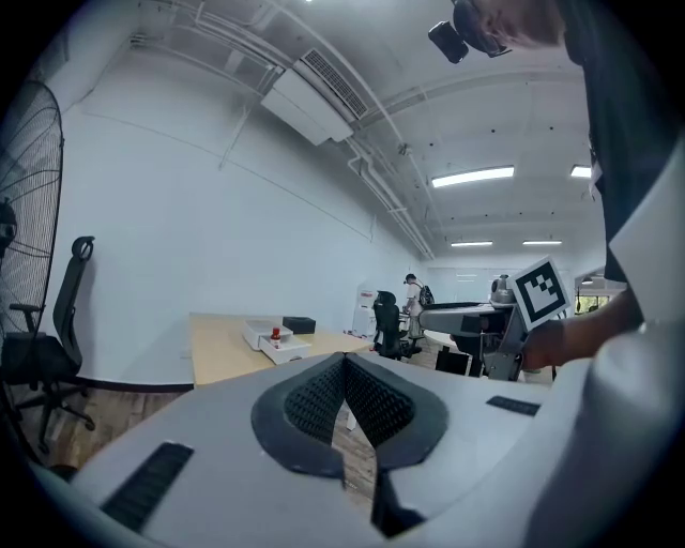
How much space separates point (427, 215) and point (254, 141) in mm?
4659

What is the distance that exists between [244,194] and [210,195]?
31.3 centimetres

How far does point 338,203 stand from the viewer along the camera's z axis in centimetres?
227.0

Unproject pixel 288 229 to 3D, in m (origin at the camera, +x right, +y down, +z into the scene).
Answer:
(-0.600, -0.474, 1.663)

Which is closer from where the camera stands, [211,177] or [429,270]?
[211,177]

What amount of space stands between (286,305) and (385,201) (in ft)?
7.366

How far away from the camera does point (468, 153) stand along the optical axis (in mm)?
1923

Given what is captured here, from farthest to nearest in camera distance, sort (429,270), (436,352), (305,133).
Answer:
(429,270)
(436,352)
(305,133)

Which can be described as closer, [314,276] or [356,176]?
[314,276]

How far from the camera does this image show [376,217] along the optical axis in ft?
10.093

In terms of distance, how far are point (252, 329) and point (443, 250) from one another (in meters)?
6.097

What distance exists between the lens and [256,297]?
1.408 meters

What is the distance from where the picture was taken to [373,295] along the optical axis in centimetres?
254.2

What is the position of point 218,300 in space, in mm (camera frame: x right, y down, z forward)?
(-1043, 225, 1143)

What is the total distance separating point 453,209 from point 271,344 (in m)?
5.029

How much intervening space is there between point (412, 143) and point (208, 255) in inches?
123.72

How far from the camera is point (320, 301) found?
2037 millimetres

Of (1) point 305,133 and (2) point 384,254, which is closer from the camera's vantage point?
(1) point 305,133

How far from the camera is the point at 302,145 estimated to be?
5.622 feet

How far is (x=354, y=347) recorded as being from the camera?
2.941 ft

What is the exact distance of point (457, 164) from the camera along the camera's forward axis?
2.230 meters

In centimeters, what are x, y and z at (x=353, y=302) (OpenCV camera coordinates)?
(15.8, 47.1, 257.3)

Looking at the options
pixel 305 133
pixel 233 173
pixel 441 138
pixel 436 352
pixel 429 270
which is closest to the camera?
pixel 233 173
